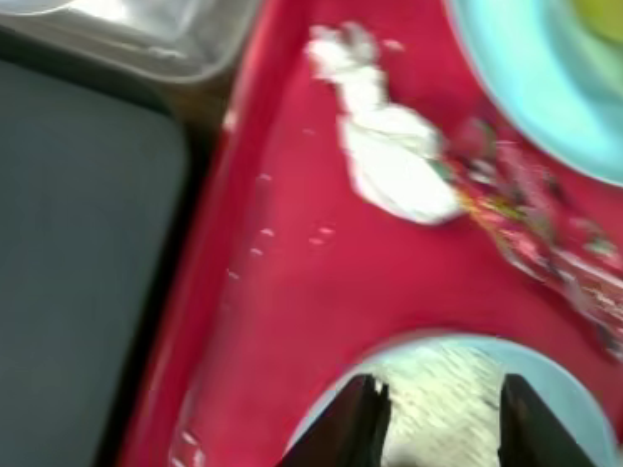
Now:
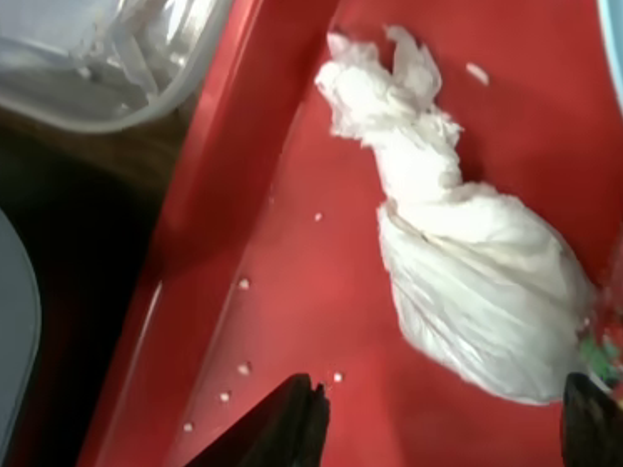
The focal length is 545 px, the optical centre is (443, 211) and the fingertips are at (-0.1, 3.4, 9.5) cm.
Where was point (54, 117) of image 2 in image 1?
[149, 76]
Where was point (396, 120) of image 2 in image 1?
[352, 69]
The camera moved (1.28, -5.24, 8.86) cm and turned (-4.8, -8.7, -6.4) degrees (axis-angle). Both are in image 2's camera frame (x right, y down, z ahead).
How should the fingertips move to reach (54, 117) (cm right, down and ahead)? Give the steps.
Match in image 1: (149, 76)
Lens distortion: small
Without the rotation = (149, 76) rotated by (4.8, 8.7, 6.4) degrees = (261, 10)
Parallax in x = 261 - 54 = 207 px
Pixels from centre = 261 - 443 = -182 px
Depth = (focal length * move right - pixels from centre * move ahead) / parallax = (545 * 1.28 - (-182) * 8.86) / 207 = (697.6 - (-1612.52)) / 207 = 2310.12 / 207 = 11.2 cm
Right of the camera = (x - centre x) * depth / focal length = (54 - 443) * 11.2 / 545 = -8.0 cm
Down from the camera = (y - centre y) * depth / focal length = (117 - 211) * 11.2 / 545 = -1.9 cm
Offset = (right, down, depth) - fingertips = (-8.0, -1.9, 11.2) - (-0.1, 3.4, 9.5) = (-7.9, -5.3, 1.7) cm
Between the fingers? no
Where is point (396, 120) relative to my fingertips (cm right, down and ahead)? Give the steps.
Match in image 1: (352, 69)
Lens distortion: small
Without the rotation = (352, 69) rotated by (4.8, 8.7, 6.4) degrees = (453, 16)
Parallax in y = 16 - 120 = -104 px
Pixels from centre = 16 - 211 = -195 px
Depth = (focal length * move down - pixels from centre * move ahead) / parallax = (545 * (-5.24) - (-195) * 8.86) / (-104) = (-2855.8 - (-1727.7)) / (-104) = -1128.1 / (-104) = 10.8 cm
Right of the camera = (x - centre x) * depth / focal length = (396 - 443) * 10.8 / 545 = -0.9 cm
Down from the camera = (y - centre y) * depth / focal length = (120 - 211) * 10.8 / 545 = -1.8 cm
Offset = (right, down, depth) - fingertips = (-0.9, -1.8, 10.8) - (-0.1, 3.4, 9.5) = (-0.8, -5.2, 1.3) cm
Between the fingers? no
